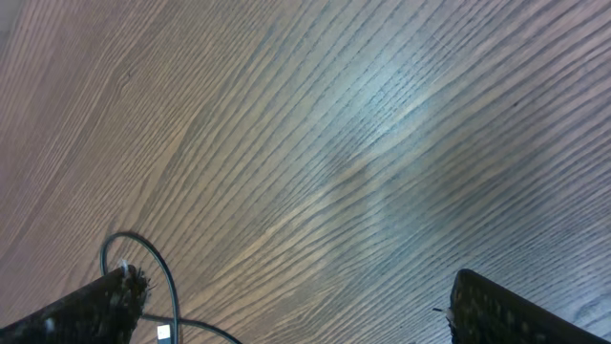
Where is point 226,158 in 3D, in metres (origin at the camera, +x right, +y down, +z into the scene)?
(-0.066, -0.011, 0.269)

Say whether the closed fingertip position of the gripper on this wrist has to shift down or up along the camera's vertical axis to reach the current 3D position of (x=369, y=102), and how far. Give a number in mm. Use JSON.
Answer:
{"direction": "up", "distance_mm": 83}

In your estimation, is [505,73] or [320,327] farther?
[320,327]

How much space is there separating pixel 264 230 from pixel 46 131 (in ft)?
0.96

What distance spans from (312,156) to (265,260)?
0.10 m

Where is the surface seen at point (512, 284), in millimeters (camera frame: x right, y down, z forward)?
(138, 75, 203)

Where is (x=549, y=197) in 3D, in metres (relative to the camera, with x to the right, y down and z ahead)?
(0.152, 0.016, 0.189)

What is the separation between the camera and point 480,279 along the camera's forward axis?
0.08 m

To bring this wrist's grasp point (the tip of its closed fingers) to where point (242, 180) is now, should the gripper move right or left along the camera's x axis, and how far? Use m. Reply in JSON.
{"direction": "left", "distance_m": 0.052}

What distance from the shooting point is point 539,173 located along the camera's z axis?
0.622ft

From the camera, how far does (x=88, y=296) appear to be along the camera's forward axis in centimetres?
7.1

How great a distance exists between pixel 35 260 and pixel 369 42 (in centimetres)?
47.1

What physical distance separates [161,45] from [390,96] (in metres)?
0.21

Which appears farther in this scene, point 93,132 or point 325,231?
point 93,132

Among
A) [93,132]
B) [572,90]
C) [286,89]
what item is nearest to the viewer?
[572,90]

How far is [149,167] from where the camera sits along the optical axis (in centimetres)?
30.3

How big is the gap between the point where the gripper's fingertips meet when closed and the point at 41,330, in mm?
62

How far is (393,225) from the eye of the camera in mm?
226

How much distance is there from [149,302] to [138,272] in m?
0.03

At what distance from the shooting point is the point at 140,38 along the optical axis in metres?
0.29

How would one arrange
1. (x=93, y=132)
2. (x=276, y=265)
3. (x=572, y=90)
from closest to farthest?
1. (x=572, y=90)
2. (x=276, y=265)
3. (x=93, y=132)

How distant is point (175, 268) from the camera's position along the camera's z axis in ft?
1.01

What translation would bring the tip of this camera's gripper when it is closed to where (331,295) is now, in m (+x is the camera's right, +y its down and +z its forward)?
(0.023, 0.066, 0.155)

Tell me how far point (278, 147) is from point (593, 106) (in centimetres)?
20.1

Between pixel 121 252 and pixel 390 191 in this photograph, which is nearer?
pixel 390 191

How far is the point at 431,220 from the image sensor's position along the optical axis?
0.22 m

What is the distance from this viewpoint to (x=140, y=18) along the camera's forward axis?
0.933ft
